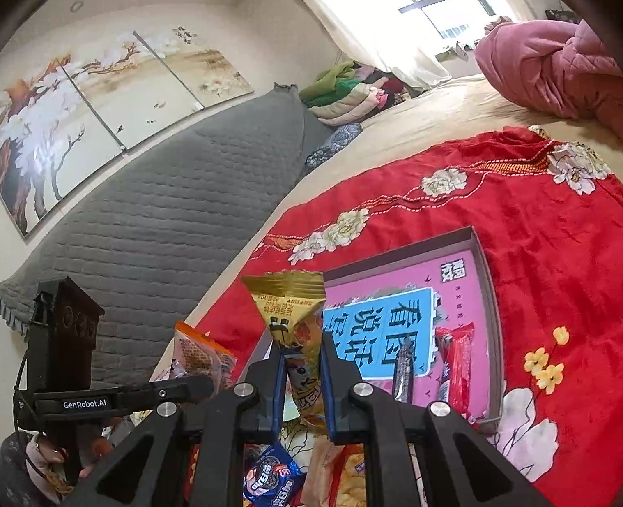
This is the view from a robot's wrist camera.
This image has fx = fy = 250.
Give the pixel coordinates of a yellow snack packet.
x=295, y=317

Give an estimate of the distance between point x=498, y=420 and point x=187, y=233.
92.3 cm.

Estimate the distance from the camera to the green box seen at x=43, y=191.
Not in this picture.

Tell me the distance between point x=364, y=185 and point x=342, y=123.
136.4 cm.

